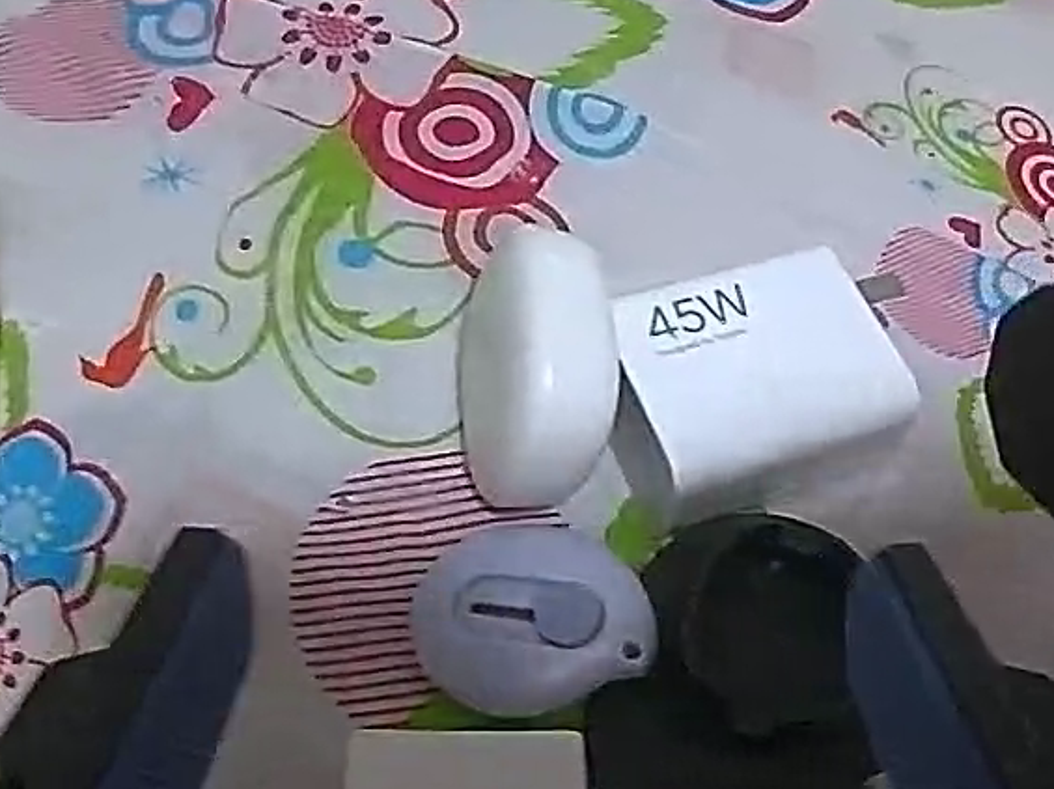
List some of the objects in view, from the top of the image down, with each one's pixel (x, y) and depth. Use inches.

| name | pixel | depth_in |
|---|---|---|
| white power adapter | [737, 379] | 8.6 |
| purple oval gadget | [521, 622] | 7.9 |

